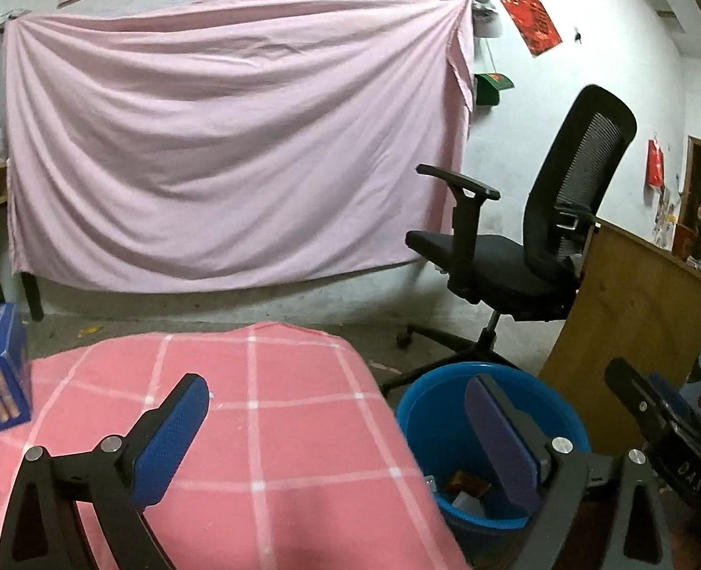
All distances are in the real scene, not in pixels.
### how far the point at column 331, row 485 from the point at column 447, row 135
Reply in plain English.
117.5 cm

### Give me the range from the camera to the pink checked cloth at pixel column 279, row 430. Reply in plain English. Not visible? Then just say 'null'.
24.3 cm or so.

